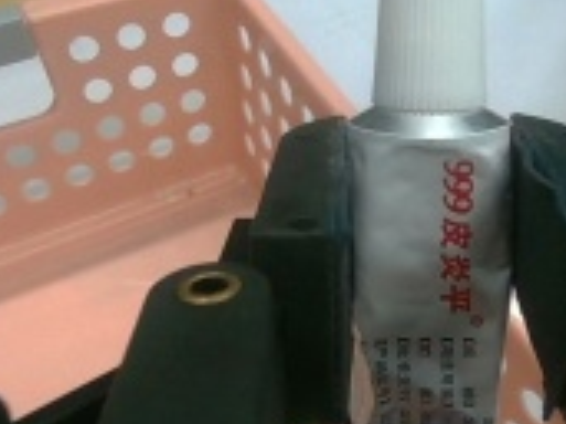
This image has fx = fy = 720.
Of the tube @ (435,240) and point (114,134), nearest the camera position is the tube @ (435,240).
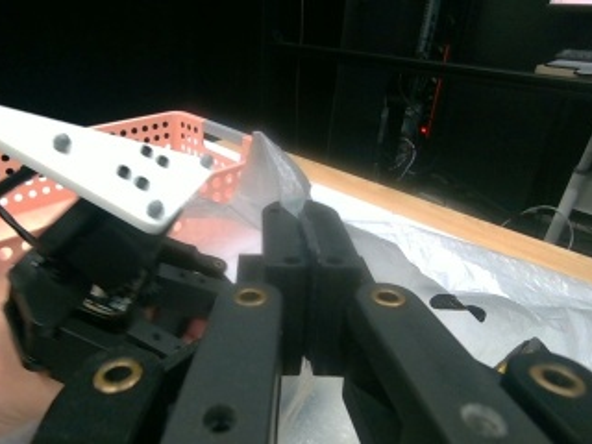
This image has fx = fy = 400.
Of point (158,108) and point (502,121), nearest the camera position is point (158,108).
